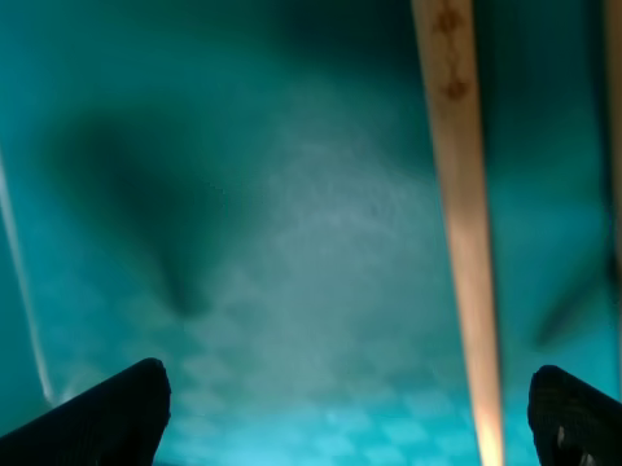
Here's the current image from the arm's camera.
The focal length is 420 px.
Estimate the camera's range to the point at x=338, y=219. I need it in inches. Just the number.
3.3

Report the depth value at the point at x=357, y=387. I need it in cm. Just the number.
11.7

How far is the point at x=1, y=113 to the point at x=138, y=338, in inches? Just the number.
2.4

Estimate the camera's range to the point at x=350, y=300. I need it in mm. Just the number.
97

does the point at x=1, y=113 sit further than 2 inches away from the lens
yes

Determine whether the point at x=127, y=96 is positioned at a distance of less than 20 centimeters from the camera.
yes

